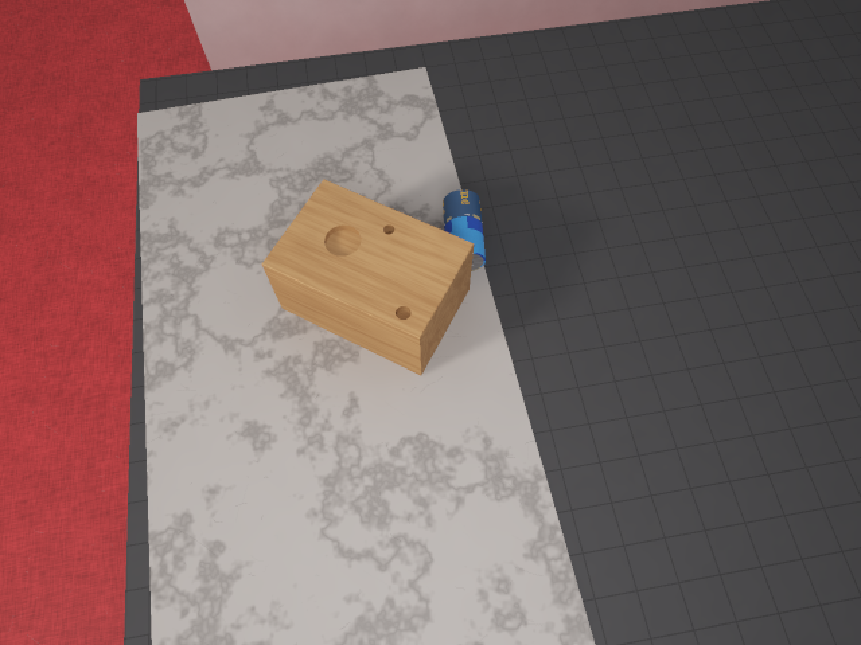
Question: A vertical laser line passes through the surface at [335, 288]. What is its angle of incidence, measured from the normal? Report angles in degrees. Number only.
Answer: 1

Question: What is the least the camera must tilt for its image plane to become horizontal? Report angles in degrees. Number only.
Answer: 26

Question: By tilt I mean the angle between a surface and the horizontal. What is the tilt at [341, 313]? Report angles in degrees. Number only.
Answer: 90

